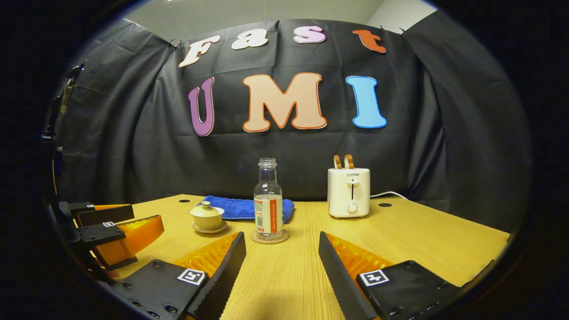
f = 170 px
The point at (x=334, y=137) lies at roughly sixty-three centimetres from the camera.
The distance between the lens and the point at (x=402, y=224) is thirty-two centimetres.
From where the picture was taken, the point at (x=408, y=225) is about thirty-one centimetres away.
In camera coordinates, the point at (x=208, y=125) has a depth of sixty-six centimetres.
